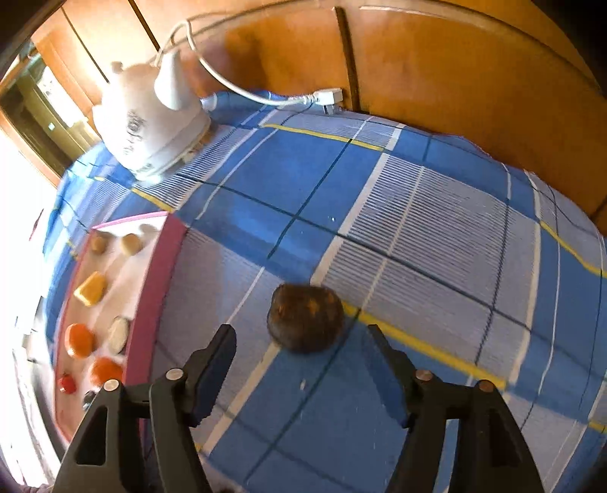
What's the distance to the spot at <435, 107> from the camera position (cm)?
Roughly 19.3 centimetres.

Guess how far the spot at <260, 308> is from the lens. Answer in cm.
About 16.8 centimetres.

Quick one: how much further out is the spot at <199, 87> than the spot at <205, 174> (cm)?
8.8 centimetres farther.

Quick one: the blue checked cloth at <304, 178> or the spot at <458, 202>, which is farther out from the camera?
The blue checked cloth at <304, 178>.

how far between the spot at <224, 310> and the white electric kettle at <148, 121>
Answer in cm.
The distance is about 24.6 centimetres.

